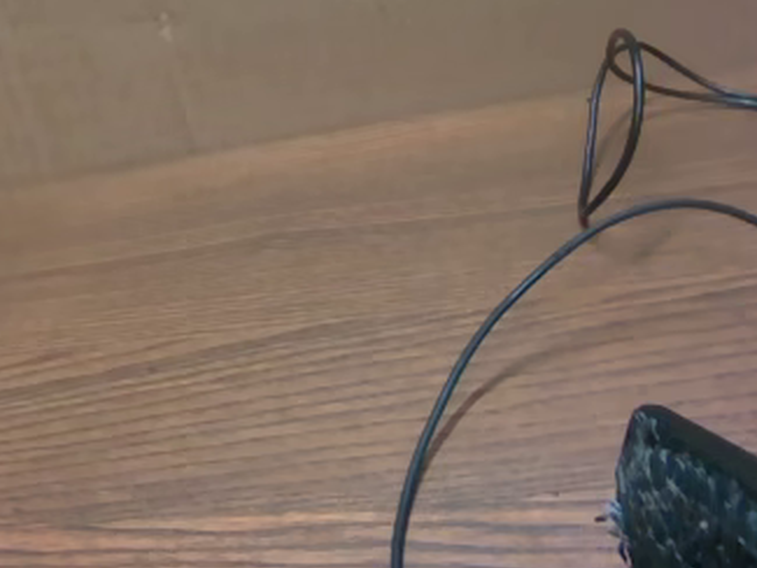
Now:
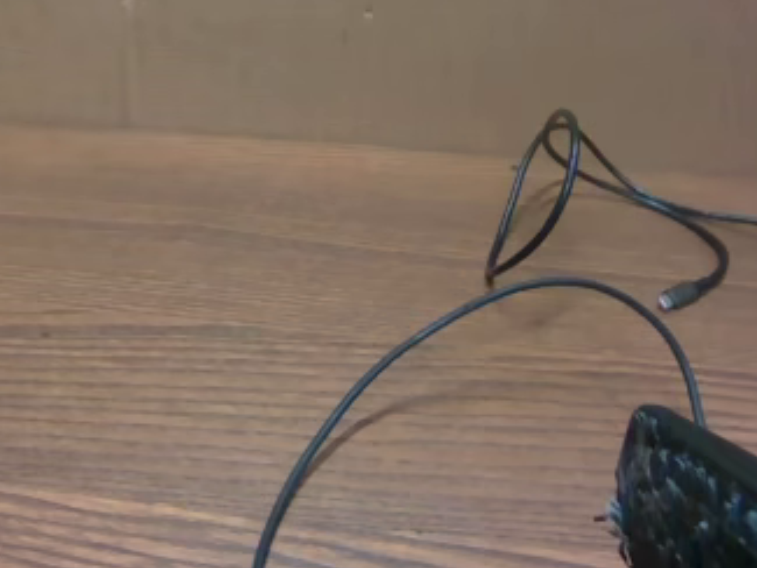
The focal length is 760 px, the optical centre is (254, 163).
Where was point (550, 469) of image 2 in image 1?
[685, 403]
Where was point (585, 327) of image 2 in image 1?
[696, 247]
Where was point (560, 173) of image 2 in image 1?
[632, 95]
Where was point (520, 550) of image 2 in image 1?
hidden
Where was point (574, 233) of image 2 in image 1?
[665, 153]
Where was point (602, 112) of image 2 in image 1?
[669, 21]
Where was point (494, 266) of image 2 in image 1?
[586, 206]
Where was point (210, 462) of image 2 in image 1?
[332, 462]
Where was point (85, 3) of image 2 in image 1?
[126, 44]
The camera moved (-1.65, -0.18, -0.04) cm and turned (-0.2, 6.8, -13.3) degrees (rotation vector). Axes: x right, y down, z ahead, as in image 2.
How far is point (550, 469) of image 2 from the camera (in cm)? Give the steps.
Match in image 1: (685, 403)
Lens distortion: small
Corrected for the turn = (685, 403) rotated by (0.2, -6.8, 13.3) degrees = (512, 465)
Shift in x = 512 - 550 = -38 px
Pixels from centre = 512 - 254 = 258 px
Depth = (focal length × move right - pixels from centre × move ahead) / shift = (760 × (-1.65) - 258 × (-0.04)) / (-38) = (-1254 - (-10.32)) / (-38) = -1243.68 / (-38) = 32.7 cm
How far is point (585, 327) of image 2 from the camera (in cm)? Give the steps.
Match in image 1: (696, 247)
Lens distortion: small
Corrected for the turn = (696, 247) rotated by (0.2, -6.8, 13.3) degrees = (555, 323)
Shift in x = 555 - 585 = -30 px
Pixels from centre = 555 - 254 = 301 px
Depth = (focal length × move right - pixels from centre × move ahead) / shift = (760 × (-1.65) - 301 × (-0.04)) / (-30) = (-1254 - (-12.04)) / (-30) = -1241.96 / (-30) = 41.4 cm
